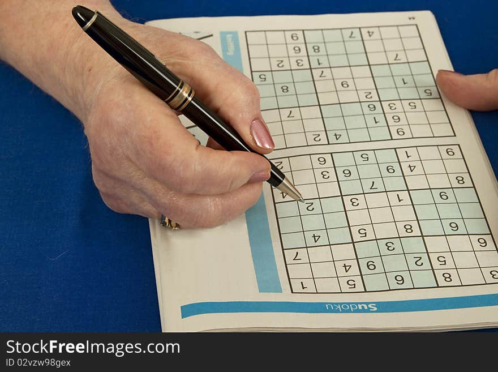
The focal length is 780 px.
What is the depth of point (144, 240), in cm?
39.8
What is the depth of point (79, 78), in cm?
39.7
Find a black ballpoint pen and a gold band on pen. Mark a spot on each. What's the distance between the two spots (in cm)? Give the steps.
Black ballpoint pen: pixel (167, 86), depth ≈ 34.6 cm
Gold band on pen: pixel (180, 97), depth ≈ 34.9 cm
Difference across the image ≈ 0.7 cm
Depth difference = 34.9 - 34.6 = 0.3 cm
Total distance = sqrt(difference across the image^2 + depth difference^2) = sqrt(0.7^2 + 0.3^2) = 0.8 cm
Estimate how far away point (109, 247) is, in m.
0.396
